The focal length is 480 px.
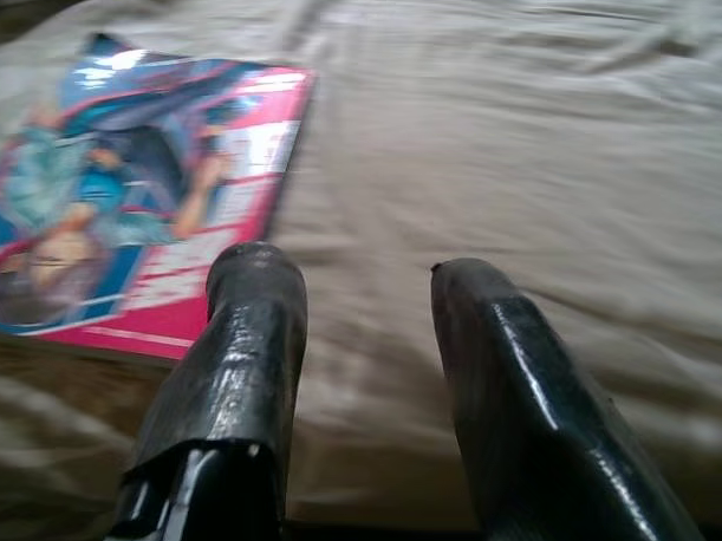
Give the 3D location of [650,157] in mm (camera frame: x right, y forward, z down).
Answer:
(194, 314, -76)

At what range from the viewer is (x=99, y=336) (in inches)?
8.26

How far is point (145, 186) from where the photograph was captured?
25.6 centimetres

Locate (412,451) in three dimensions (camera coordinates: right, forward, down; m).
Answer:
(0.024, 0.227, 0.086)

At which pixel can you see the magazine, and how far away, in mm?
[135, 208], 248 mm

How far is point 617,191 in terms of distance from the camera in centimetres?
29.4

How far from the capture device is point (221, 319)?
0.221ft

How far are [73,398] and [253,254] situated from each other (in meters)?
0.173

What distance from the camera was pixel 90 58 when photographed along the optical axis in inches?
12.02

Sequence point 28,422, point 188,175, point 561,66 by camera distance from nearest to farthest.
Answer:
point 28,422, point 188,175, point 561,66

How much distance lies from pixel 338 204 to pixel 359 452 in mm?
133

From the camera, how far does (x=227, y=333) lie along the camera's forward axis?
0.064 metres

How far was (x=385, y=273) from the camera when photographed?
249 mm

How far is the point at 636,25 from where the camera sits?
0.410 meters

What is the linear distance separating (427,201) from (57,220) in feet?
0.656

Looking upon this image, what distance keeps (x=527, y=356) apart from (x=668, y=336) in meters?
0.226

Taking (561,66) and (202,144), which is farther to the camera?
(561,66)

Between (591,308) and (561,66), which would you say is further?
(561,66)
